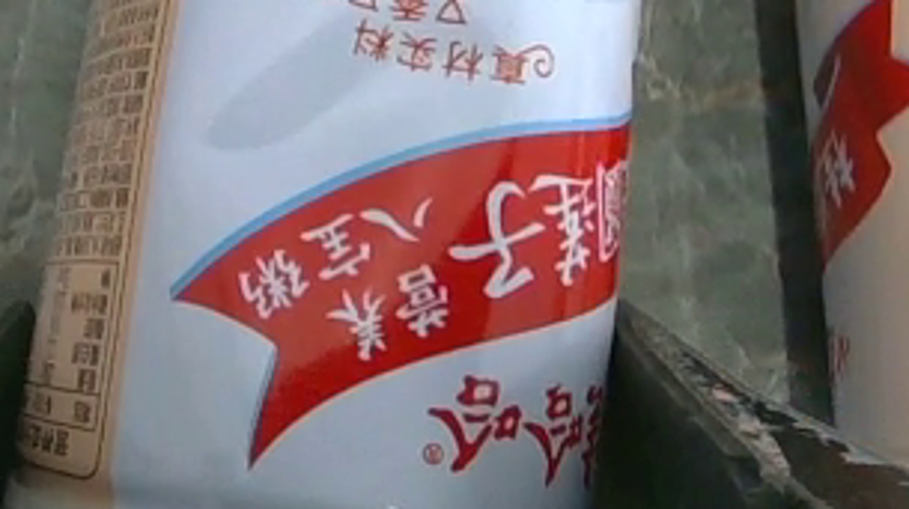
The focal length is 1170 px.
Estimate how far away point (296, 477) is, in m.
0.102
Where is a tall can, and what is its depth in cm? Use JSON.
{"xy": [326, 311], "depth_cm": 10.5}
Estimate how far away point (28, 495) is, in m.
0.110
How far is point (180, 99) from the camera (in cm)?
11.2
